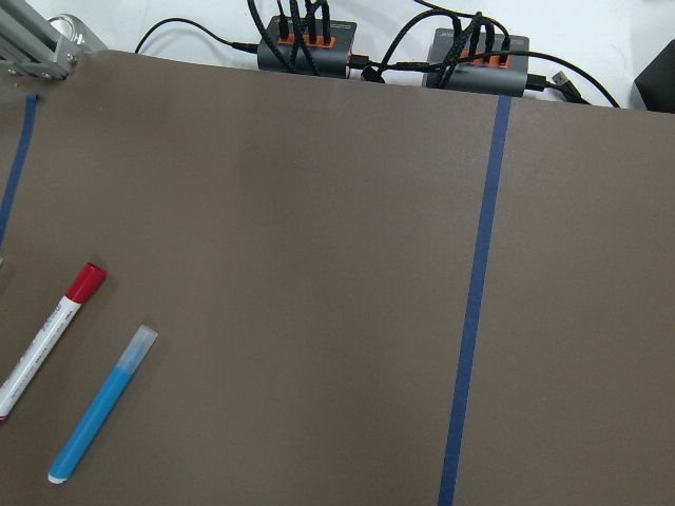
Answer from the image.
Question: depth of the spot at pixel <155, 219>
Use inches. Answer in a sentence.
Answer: The spot at pixel <155, 219> lies at roughly 15.9 inches from the camera.

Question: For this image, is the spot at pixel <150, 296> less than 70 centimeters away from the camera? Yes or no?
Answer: yes

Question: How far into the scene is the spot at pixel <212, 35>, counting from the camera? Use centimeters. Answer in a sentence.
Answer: The spot at pixel <212, 35> is at a depth of 54.0 centimeters.

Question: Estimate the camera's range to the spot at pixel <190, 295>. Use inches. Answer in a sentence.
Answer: Looking through the camera, the spot at pixel <190, 295> is about 15.4 inches away.

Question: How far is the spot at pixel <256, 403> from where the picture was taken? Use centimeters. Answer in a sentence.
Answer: Along the camera's viewing axis, the spot at pixel <256, 403> is 37.0 centimeters out.

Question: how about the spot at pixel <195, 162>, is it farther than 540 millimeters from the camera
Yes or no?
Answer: no

